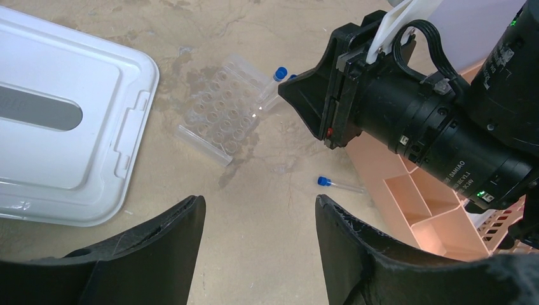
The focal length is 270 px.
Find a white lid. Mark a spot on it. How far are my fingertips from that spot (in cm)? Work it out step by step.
Where the fingertips would meet: pixel (259, 201), depth: about 14.8 cm
White lid: pixel (72, 73), depth: about 30.1 cm
Ahead = object depth - fingertip depth = 30.1 - 14.8 = 15.3 cm
Right of the fingertips: about -21.7 cm
Down from the fingertips: about -11.6 cm
Straight-line distance = sqrt(ahead^2 + right^2 + down^2) = sqrt(15.3^2 + (-21.7)^2 + (-11.6)^2) = 29.0 cm
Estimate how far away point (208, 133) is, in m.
0.359
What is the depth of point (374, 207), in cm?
43.5
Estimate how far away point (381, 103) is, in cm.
18.7
